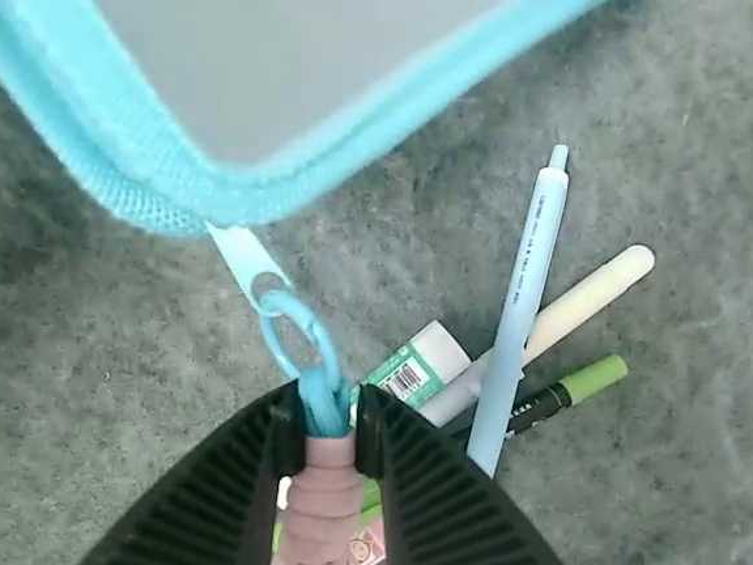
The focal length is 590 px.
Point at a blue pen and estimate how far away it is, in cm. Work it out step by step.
Pixel: (544, 215)
Endpoints: (505, 304), (537, 313)
Span in the image = √((537 − 505)² + (313 − 304)²) = 33 px
Actual span ≈ 1.1 cm
Depth = focal length × actual span / span in the image = 590 × 1.1 / 33 = 19.7 cm
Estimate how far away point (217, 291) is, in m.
0.204
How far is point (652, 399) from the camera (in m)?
0.226
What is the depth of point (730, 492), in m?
0.234
